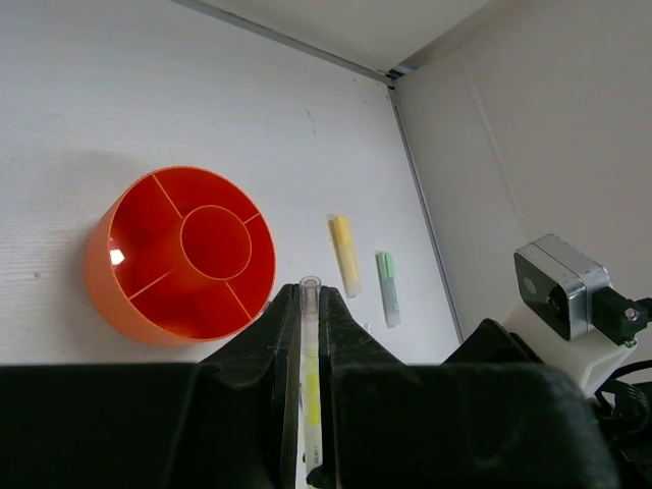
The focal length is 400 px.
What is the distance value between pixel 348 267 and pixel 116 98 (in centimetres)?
35.2

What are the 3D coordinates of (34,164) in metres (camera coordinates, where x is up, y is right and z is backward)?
(0.074, -0.256, -0.342)

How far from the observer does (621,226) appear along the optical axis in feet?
2.121

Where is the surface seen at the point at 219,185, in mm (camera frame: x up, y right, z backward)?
(59, -100, -365)

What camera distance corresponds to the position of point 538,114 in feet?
2.359

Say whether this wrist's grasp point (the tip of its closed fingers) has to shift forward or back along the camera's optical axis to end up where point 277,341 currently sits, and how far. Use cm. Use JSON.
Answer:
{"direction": "back", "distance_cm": 5.9}

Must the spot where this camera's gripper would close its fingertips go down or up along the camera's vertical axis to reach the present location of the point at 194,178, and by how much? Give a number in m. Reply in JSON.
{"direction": "up", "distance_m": 0.079}

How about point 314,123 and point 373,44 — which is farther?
point 373,44

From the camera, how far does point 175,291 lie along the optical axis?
33.5cm

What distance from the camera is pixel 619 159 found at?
2.099ft

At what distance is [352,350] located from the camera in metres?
0.085

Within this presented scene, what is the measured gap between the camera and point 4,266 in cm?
31.0

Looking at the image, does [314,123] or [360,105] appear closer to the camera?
[314,123]

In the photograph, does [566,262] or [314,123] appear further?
[314,123]

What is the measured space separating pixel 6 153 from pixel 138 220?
119 mm

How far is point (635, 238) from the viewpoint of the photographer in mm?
636

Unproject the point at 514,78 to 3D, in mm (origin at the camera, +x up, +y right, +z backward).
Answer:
(322, 350, -744)

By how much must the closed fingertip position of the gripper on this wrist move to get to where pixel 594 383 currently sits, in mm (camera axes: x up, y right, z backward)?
(-50, 137, -45)

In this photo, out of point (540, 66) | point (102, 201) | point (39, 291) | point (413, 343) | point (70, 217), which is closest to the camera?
point (39, 291)

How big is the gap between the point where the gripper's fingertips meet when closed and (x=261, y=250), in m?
0.240

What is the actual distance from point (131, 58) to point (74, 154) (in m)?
0.141

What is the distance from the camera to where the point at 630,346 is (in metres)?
0.184

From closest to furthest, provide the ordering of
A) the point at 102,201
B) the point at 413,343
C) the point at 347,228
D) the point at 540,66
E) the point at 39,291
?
the point at 39,291
the point at 102,201
the point at 347,228
the point at 413,343
the point at 540,66

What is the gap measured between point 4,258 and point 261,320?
1.034ft

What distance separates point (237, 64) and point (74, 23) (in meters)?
0.198

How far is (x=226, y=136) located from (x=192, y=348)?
0.262 meters

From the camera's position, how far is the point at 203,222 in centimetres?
32.8
